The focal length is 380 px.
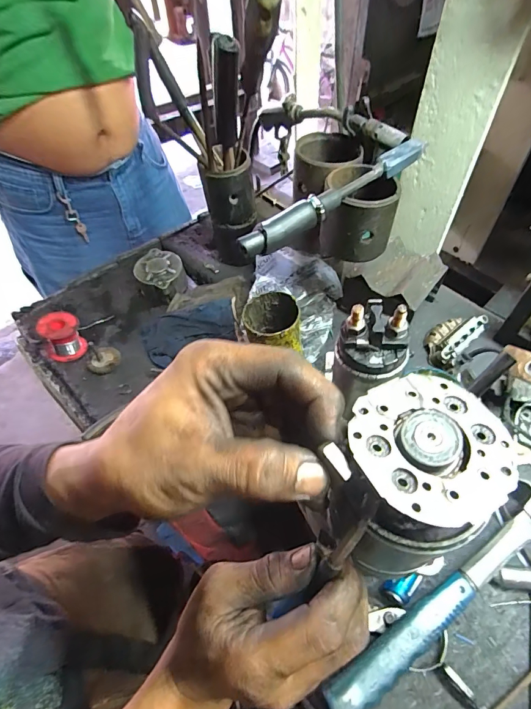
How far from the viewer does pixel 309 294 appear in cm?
61.6

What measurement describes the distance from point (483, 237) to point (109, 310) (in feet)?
3.15

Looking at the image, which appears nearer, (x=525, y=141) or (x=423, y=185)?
(x=423, y=185)

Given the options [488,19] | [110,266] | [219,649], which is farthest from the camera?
[110,266]

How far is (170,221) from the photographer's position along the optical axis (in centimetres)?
100.3

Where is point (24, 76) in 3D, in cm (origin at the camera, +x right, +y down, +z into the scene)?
(-37.0, -43.0, 66.2)

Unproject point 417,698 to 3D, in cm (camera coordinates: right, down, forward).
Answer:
(14.4, 32.3, 32.4)

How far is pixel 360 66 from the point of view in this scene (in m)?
1.67

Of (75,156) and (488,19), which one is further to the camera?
(75,156)

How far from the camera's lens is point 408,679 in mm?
332

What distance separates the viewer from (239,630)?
7.76 inches

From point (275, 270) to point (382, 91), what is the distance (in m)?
1.80

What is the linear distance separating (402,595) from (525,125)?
950mm

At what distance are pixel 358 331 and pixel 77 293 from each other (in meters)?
0.60

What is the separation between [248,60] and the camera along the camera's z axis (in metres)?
0.40

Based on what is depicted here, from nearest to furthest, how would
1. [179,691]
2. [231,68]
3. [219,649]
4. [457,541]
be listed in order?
[457,541]
[219,649]
[179,691]
[231,68]

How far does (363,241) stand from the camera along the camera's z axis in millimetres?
454

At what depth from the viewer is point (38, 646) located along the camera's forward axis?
336 millimetres

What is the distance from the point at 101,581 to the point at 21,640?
210 mm

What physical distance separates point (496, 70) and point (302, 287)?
0.42 m

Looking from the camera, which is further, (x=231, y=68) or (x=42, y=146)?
(x=42, y=146)

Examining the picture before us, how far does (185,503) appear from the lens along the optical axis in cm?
16.7

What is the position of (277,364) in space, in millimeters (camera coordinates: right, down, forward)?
(7, 6, 171)
